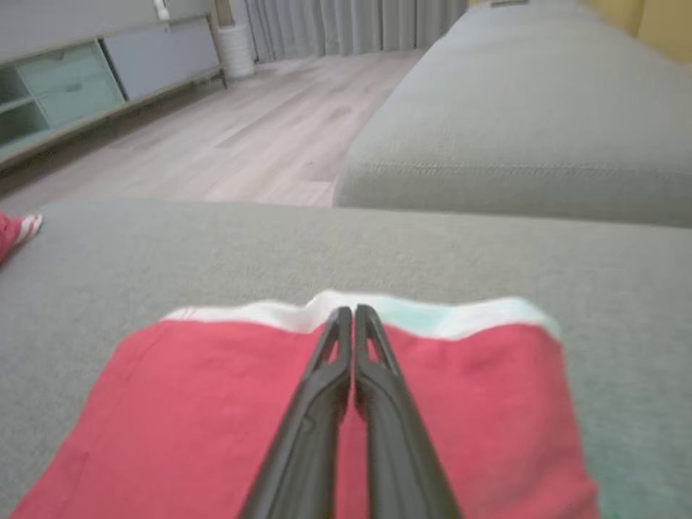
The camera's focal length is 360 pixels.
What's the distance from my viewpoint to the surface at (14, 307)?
It's 237 millimetres away.
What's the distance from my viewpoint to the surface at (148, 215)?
It's 343 millimetres away.
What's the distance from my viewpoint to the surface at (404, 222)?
It's 269 millimetres away.
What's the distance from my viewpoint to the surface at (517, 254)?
It's 214 millimetres away.
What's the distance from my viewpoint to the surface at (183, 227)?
It's 308 millimetres away.
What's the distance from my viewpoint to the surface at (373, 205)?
It's 479 millimetres away.
